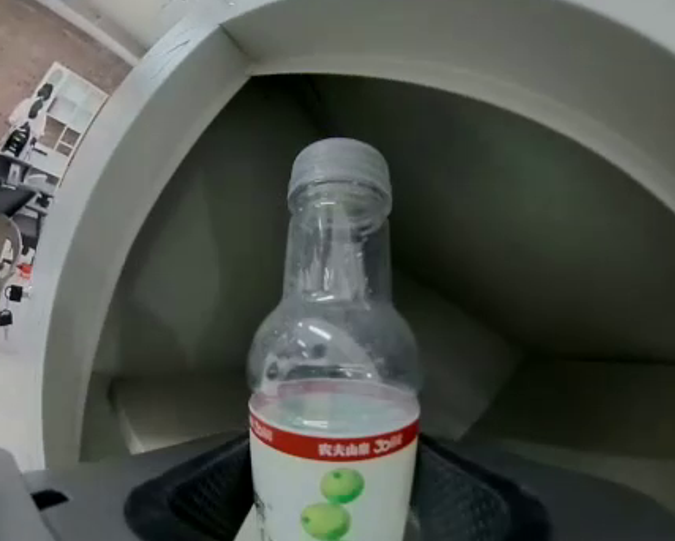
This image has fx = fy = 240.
how about the bottle at (x=335, y=453), is it farther than 23mm from the camera
Yes or no?

yes

how about the spot at (x=524, y=415), is it farther than 400mm from the camera
Yes or no?

no

how about the spot at (x=508, y=434), is it farther than 400mm from the camera
Yes or no?

no

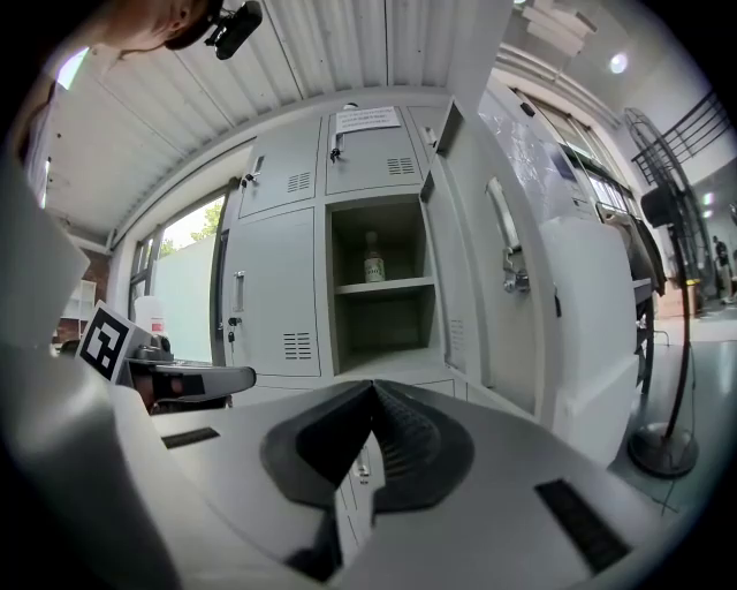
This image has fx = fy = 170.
how about the bottle at (x=374, y=262), is it farther than 1000mm from the camera
Yes or no?

no

how about the spot at (x=431, y=353), is it farther than 1000mm from the camera
Yes or no?

no

how about the spot at (x=401, y=345), is it farther than 900mm from the camera
Yes or no?

no

